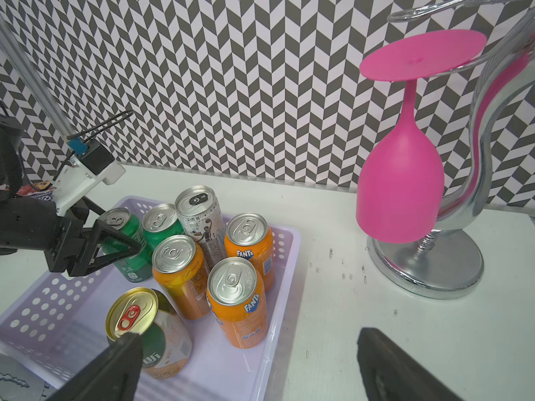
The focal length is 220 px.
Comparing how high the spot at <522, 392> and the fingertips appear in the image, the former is lower.
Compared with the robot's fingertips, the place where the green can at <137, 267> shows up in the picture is higher.
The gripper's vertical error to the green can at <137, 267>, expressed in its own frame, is 0.154 m down.
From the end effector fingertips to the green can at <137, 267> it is 0.317 m.
